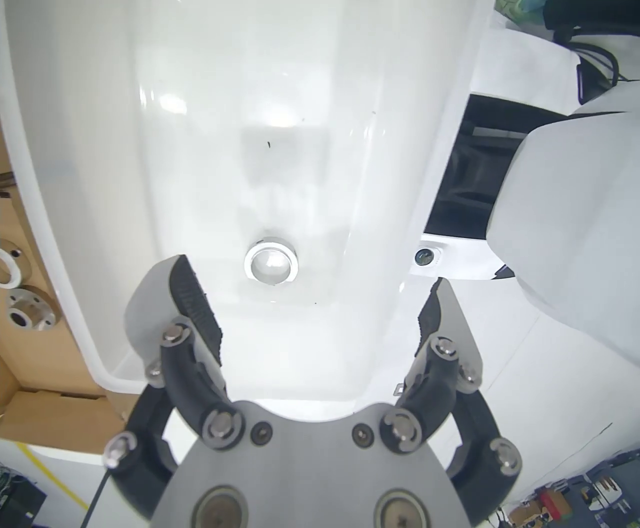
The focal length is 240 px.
What's the distance to pixel column 433, row 362 from the camera position? Answer in cm. Use a full sentence. In this image, the depth of pixel column 433, row 362 is roughly 7.6cm.
Say which is nearer to the lens: pixel column 377, row 414 or pixel column 106, row 493. Use a full sentence. Weighing pixel column 377, row 414 against pixel column 106, row 493 for camera distance, the nearer is pixel column 377, row 414.
Judging by depth only, is pixel column 319, row 472 nearer to the viewer than pixel column 344, row 55? True or false? true
For this image, determine the depth of pixel column 365, row 423. Answer in cm. Use a full sentence. Pixel column 365, row 423 appears at a camera distance of 6.2cm.
how far away is pixel column 136, row 78 from the camera in this shot
Answer in cm. Use a full sentence. The distance from the camera to pixel column 136, row 78 is 15.6cm.
how far is pixel column 344, row 55 from pixel column 377, row 414 in real life
Answer in cm. Use a full sentence. Taking depth into account, pixel column 377, row 414 and pixel column 344, row 55 are 21.2cm apart.
Please estimate how far pixel column 433, row 362 lies from pixel column 365, row 423. Answer in cm. Use a full sentence. Pixel column 433, row 362 and pixel column 365, row 423 are 3.1cm apart.
